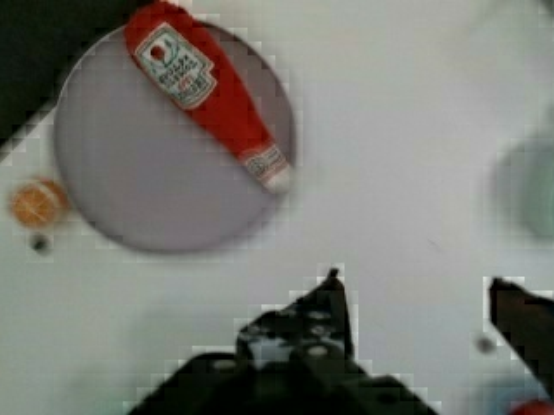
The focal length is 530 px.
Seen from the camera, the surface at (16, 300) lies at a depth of 22.5 inches.
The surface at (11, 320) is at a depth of 22.5 inches.
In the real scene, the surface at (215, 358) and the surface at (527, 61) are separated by 21.2 inches, point to point.
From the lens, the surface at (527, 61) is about 21.1 inches away.
